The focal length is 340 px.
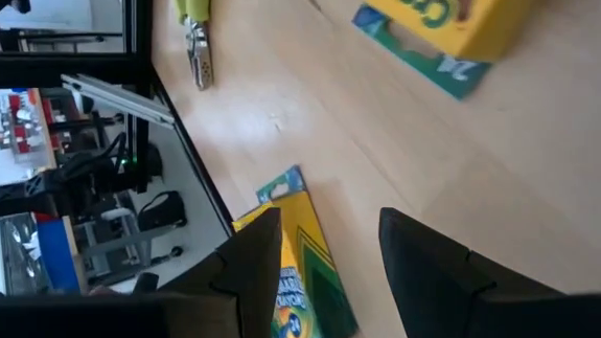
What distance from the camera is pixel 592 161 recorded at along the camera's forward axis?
105 mm

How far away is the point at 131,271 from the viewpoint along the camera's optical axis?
11.227 feet

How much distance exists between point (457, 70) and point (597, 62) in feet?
0.140

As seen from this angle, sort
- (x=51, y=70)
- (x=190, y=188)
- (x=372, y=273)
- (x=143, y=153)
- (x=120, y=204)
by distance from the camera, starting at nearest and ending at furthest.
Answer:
(x=372, y=273) < (x=51, y=70) < (x=143, y=153) < (x=190, y=188) < (x=120, y=204)

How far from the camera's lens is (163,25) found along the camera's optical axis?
1.338ft

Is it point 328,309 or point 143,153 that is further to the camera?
point 143,153

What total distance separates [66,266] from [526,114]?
11.414ft

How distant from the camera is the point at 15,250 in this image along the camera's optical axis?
350.8cm

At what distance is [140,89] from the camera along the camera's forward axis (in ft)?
1.599

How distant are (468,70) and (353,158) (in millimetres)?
78

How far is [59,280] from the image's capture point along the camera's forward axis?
2786 millimetres

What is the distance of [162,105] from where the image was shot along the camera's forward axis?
0.458m

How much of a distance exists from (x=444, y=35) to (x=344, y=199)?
116 mm

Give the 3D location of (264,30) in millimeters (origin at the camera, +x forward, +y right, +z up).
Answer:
(237, -25, 97)

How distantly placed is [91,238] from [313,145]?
12.777 ft

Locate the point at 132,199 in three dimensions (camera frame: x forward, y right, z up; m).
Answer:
(3.745, -1.856, -0.334)

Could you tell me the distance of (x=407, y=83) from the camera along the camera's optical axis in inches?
6.04

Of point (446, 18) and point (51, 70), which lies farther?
point (51, 70)

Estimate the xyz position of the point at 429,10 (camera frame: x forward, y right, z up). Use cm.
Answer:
(11.0, 4.2, 5.2)

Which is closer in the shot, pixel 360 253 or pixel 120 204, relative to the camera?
pixel 360 253

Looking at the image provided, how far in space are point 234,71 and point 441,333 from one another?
25.9 cm

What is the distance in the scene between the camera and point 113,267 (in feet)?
11.160

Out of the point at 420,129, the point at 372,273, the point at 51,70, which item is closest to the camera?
the point at 420,129
